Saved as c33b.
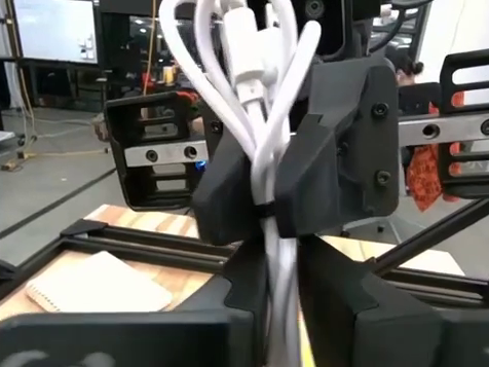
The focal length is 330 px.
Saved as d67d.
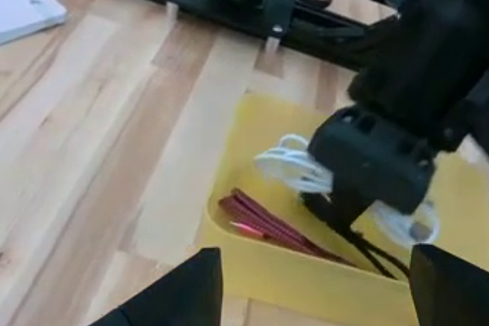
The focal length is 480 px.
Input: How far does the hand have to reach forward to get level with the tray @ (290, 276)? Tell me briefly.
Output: Looks like 0.14 m.
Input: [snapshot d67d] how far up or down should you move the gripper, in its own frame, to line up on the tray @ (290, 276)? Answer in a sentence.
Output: Nudge it 0.09 m down.
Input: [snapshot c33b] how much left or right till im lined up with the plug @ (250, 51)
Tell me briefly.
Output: Maybe 0.01 m to the left.
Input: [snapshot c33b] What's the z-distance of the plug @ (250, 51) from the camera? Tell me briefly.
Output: Maybe 0.09 m.
